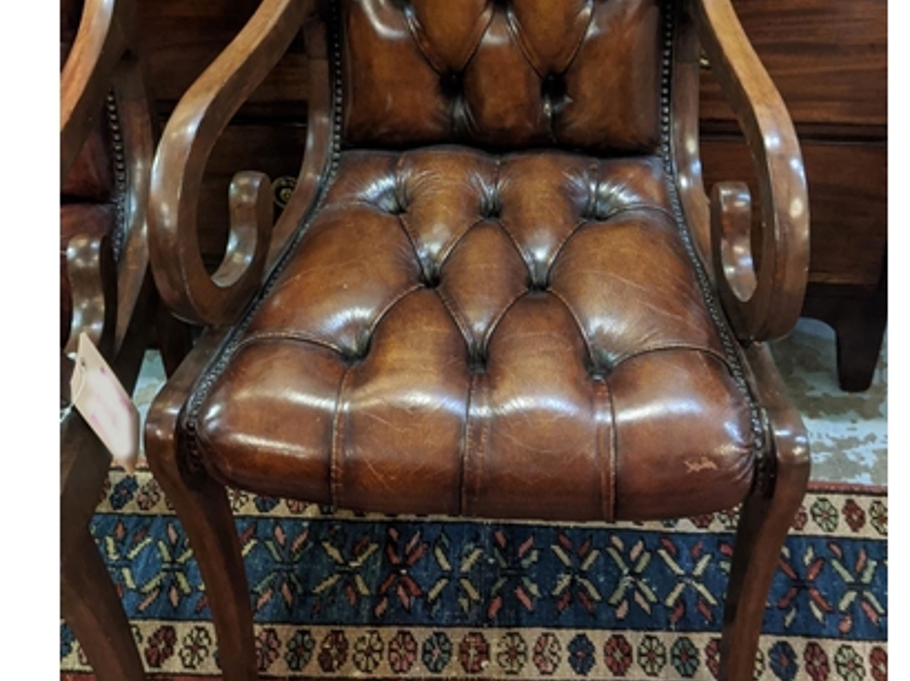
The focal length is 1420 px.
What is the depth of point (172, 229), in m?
1.11
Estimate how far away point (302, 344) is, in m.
1.15
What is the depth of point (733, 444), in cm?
108.4
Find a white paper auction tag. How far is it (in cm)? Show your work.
Pixel: (105, 404)
Opposite edges: (78, 338), (134, 469)
Apparent span = √((134 − 78)² + (469 − 338)²) = 142 px
Real span ≈ 11.0 cm
Distance = focal length × real span ÷ apparent span = 1420 × 11.0 ÷ 142 = 110.0 cm
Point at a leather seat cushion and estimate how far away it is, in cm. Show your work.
Pixel: (484, 347)
Opposite edges: (223, 356), (729, 347)
Apparent span = √((729 − 223)² + (356 − 347)²) = 506 px
Real span ≈ 40.5 cm
Distance = focal length × real span ÷ apparent span = 1420 × 40.5 ÷ 506 = 113.7 cm
